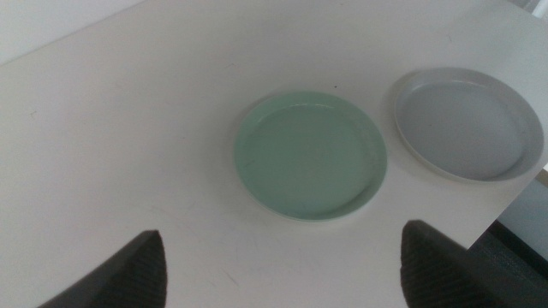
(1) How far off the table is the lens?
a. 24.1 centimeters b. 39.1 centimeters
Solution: b. 39.1 centimeters
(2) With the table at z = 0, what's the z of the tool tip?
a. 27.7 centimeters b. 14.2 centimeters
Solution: a. 27.7 centimeters
